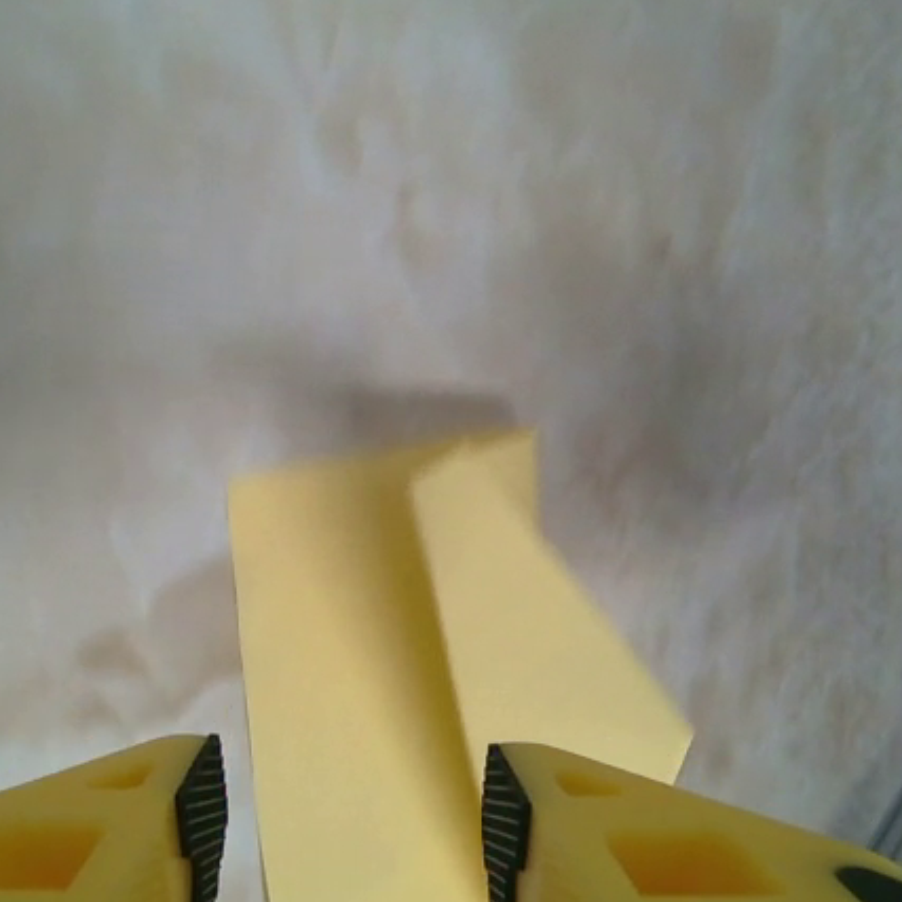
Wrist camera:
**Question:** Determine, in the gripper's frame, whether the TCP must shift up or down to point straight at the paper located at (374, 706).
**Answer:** down

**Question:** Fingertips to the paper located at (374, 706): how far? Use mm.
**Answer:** approx 101 millimetres

